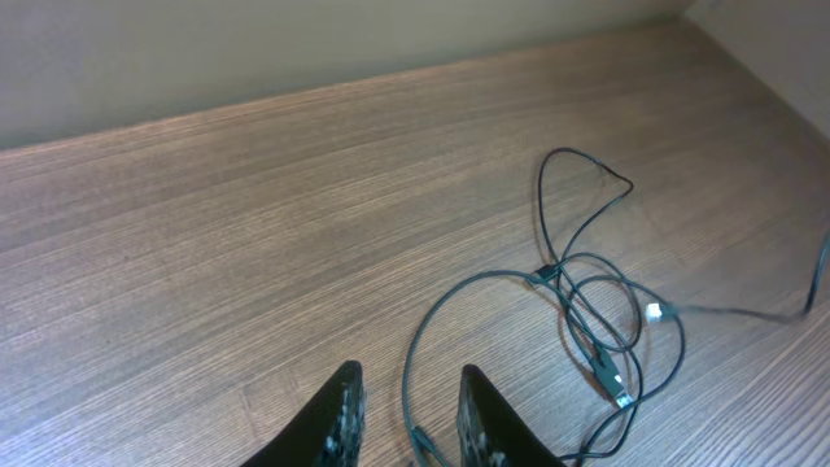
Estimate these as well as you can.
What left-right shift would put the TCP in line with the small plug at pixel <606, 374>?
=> Maybe 17.8 cm to the right.
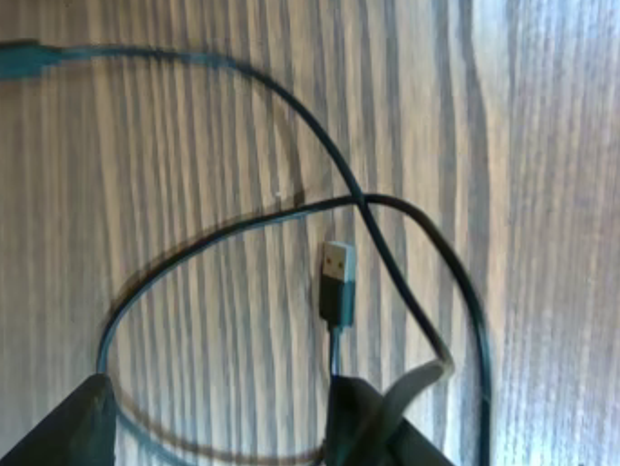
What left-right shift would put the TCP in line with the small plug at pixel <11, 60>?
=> Maybe 7.7 cm to the left.
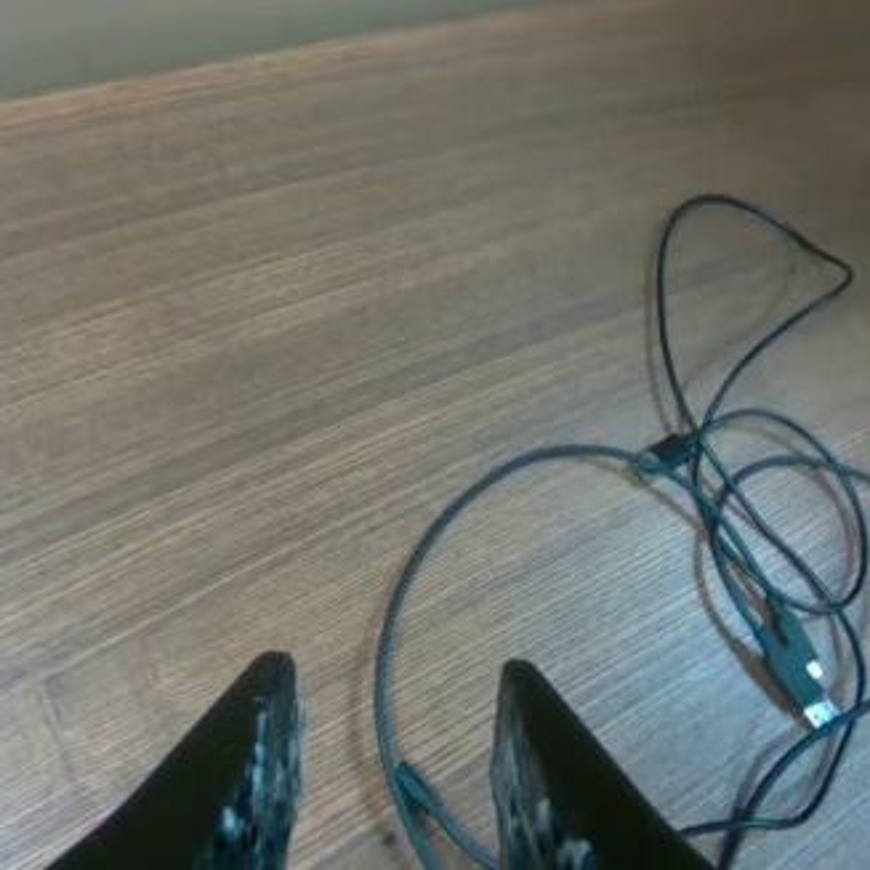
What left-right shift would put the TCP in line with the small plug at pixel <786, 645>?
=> Maybe 17.5 cm to the right.
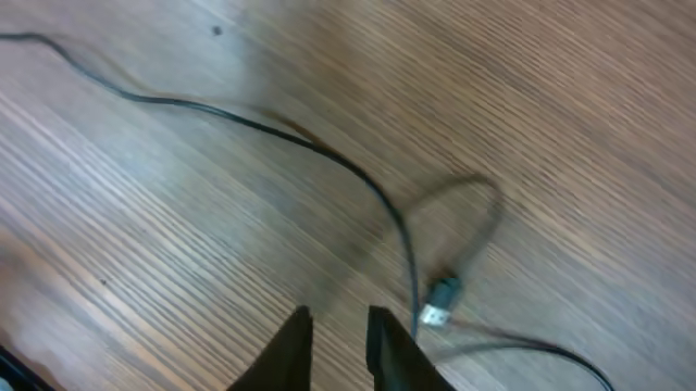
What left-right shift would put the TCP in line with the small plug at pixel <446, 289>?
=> Maybe 5.9 cm to the right.
